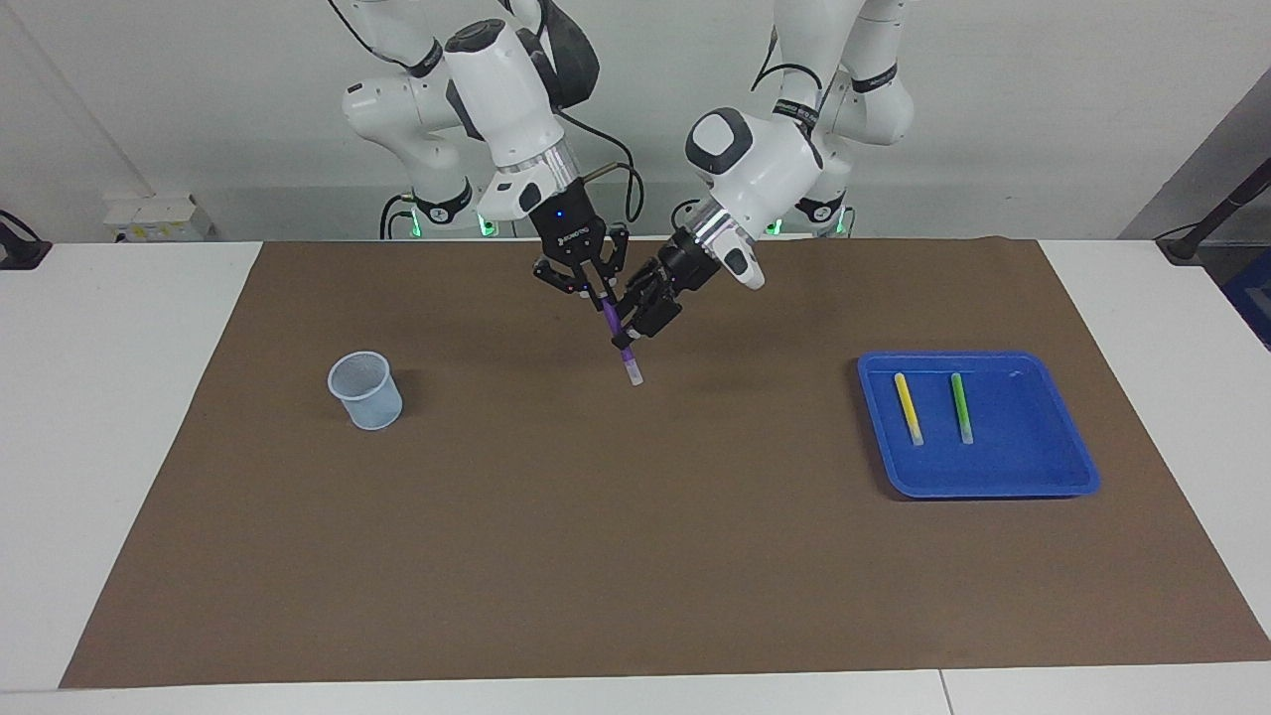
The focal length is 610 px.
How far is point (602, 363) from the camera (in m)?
1.071
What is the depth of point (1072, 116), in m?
1.774
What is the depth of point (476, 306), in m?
1.136
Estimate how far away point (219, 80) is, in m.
1.579
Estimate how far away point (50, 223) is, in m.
1.910
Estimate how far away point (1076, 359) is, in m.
1.093
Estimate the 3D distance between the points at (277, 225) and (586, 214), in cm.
167.7
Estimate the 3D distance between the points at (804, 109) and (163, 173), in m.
1.877
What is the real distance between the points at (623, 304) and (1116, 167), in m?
1.971
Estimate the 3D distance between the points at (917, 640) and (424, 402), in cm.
81.4
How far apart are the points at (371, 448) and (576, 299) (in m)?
0.442
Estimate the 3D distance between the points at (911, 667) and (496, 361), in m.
0.770
